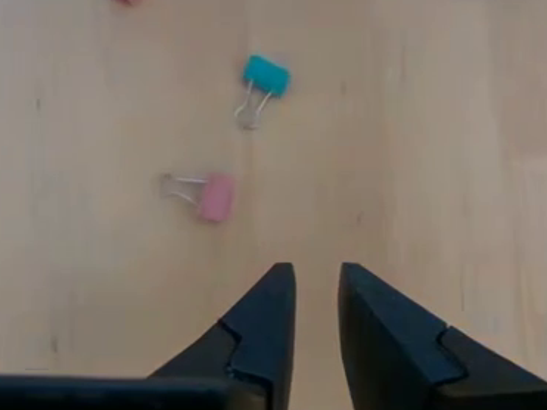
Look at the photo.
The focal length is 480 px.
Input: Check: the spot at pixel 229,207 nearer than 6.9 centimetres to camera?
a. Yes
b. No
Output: b. No
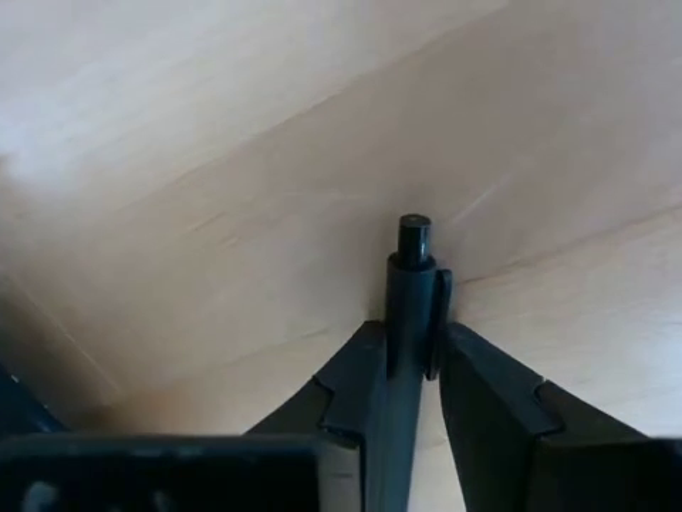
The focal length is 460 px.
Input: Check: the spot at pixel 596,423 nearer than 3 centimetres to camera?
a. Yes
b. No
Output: b. No
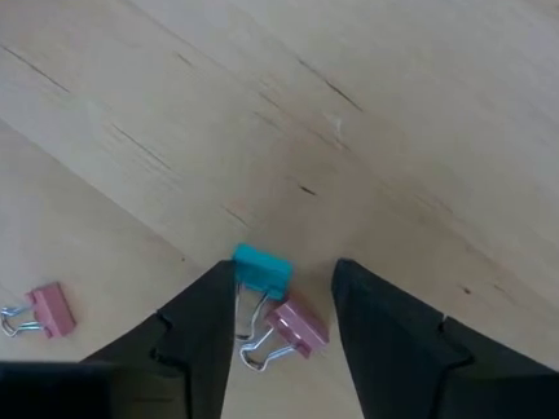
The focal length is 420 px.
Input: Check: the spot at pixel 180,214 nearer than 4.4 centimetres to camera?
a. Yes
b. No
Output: b. No
